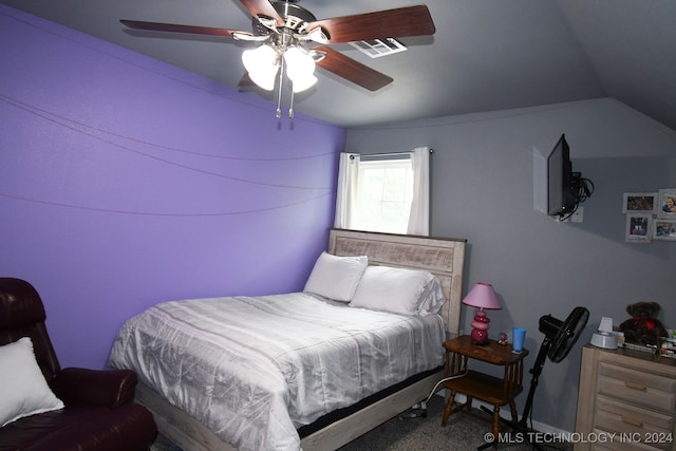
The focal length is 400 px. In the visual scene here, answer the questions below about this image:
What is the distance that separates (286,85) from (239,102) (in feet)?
1.75

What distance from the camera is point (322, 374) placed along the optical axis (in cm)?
220

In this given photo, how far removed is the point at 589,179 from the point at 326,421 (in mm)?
2553

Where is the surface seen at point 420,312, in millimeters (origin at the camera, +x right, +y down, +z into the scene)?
(690, 721, 3301)

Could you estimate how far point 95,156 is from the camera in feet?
8.95

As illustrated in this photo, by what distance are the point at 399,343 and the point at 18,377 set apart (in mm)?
2177

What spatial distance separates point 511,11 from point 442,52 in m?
0.56

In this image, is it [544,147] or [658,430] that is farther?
[544,147]

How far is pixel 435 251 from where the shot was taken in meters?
3.62

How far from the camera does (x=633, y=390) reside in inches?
92.4

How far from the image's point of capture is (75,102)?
263 centimetres

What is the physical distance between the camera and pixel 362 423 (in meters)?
2.46

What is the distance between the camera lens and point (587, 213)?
117 inches

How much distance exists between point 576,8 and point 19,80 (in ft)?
9.97

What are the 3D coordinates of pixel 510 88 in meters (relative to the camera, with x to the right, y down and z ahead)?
(1.26, -1.00, 2.90)

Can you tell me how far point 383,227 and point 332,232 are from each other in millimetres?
591

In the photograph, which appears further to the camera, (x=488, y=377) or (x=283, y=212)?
(x=283, y=212)

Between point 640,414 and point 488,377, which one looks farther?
point 488,377

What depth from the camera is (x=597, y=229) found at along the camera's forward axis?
2.93 metres

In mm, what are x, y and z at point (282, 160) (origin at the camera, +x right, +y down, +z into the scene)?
(-552, -651, 3945)

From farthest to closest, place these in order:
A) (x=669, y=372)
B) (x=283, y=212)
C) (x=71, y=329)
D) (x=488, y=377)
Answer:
(x=283, y=212) > (x=488, y=377) > (x=71, y=329) > (x=669, y=372)

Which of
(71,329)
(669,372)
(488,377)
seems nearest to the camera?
(669,372)

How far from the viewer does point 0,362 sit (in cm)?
190
